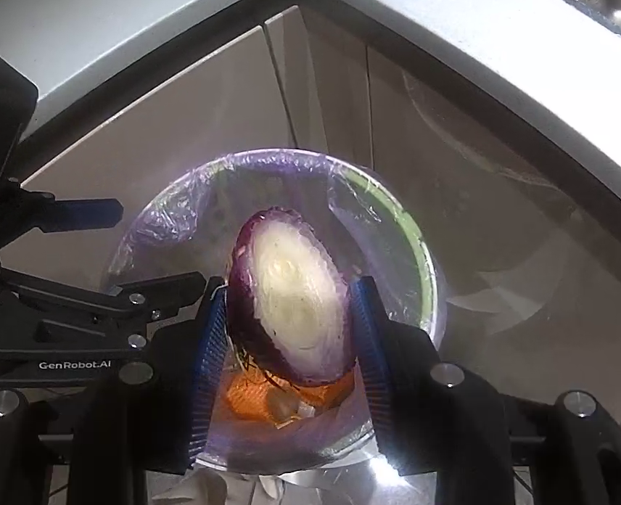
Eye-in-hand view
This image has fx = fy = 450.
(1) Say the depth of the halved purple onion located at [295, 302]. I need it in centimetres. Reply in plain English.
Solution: The halved purple onion located at [295, 302] lies at roughly 11.2 cm from the camera.
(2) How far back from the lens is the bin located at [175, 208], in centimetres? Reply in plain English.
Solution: The bin located at [175, 208] is at a depth of 38.2 cm.
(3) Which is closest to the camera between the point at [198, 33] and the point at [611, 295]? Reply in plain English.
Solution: Of the point at [198, 33] and the point at [611, 295], the one in front from the camera's view is the point at [611, 295].
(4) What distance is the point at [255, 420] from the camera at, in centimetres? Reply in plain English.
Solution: The point at [255, 420] has a depth from the camera of 46.0 cm.
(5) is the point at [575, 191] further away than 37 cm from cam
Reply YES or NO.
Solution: NO
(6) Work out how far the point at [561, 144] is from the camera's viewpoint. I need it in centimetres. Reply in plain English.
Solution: The point at [561, 144] has a depth from the camera of 19.3 cm.
